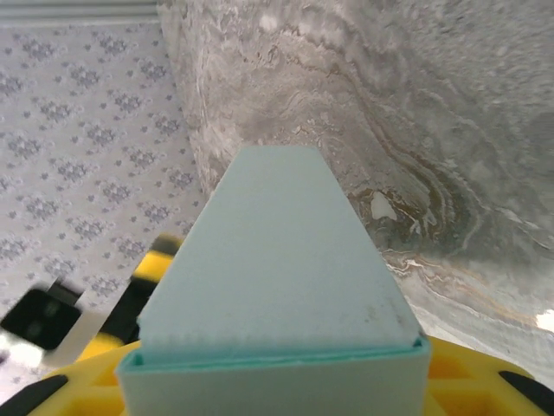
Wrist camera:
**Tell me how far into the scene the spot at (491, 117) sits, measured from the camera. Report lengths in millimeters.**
around 133 mm

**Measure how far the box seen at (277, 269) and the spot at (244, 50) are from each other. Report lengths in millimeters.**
around 313 mm

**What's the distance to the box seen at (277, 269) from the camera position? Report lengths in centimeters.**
around 6.7 cm

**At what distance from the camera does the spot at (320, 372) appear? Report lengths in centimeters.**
around 5.0 cm

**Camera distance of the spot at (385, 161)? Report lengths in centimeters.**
around 19.2 cm

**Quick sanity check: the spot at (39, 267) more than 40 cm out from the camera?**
yes

